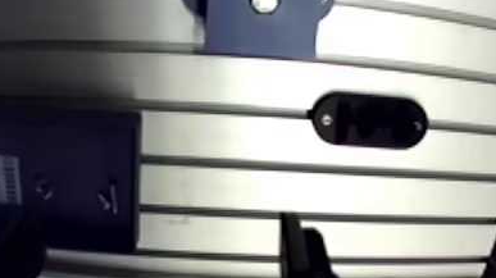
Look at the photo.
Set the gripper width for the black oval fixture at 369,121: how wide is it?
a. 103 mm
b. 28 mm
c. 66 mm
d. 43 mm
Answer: d
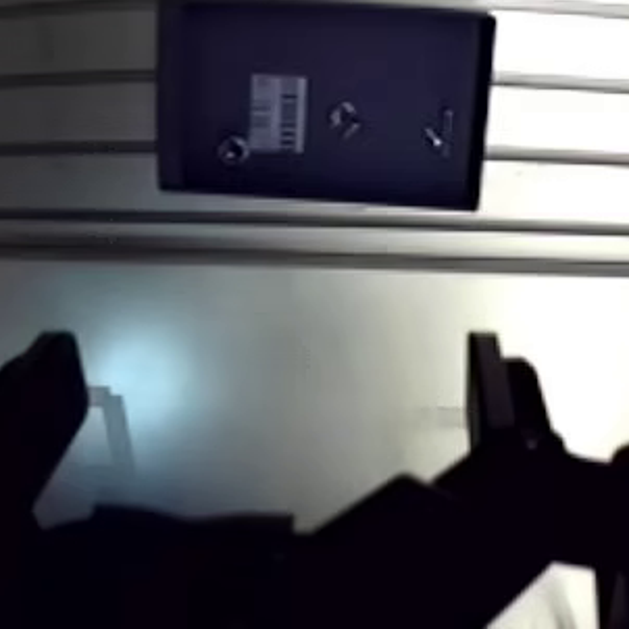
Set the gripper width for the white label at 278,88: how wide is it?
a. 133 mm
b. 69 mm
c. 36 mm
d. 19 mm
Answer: c
